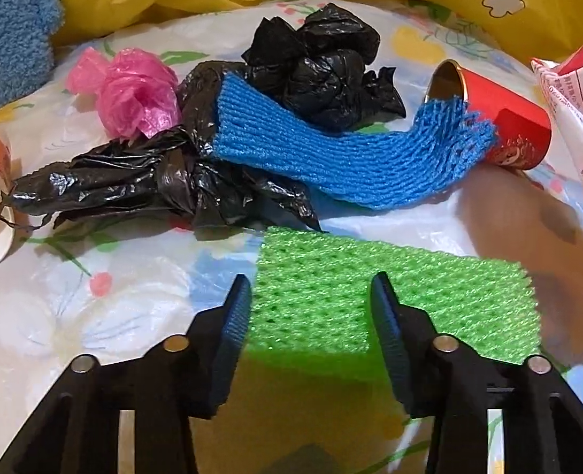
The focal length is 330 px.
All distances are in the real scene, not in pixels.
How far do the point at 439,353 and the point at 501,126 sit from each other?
157mm

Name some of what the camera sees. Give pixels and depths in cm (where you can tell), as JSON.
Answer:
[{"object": "green foam mesh sleeve", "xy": [423, 290]}, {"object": "flower-printed plastic sheet", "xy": [47, 317], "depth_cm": 11.8}]

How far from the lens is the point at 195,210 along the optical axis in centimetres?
13.4

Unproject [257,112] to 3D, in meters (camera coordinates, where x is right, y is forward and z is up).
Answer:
(-0.017, 0.151, 0.060)

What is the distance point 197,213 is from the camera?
13.5 cm

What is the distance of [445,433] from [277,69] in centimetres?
18.6

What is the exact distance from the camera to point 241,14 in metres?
0.277

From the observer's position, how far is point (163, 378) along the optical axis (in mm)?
67

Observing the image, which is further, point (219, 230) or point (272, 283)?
point (219, 230)

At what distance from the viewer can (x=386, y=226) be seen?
0.162 m

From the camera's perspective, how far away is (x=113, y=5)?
0.724 feet

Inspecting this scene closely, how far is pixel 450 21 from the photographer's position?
0.326m

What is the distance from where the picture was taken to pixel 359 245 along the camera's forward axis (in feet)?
0.407

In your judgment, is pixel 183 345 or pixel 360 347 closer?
pixel 183 345

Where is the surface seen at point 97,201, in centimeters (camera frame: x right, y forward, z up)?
(-8.0, 11.7, 1.2)

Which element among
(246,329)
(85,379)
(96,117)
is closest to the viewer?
(85,379)

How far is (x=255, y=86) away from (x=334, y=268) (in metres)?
0.123

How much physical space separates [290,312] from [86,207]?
9.2 centimetres
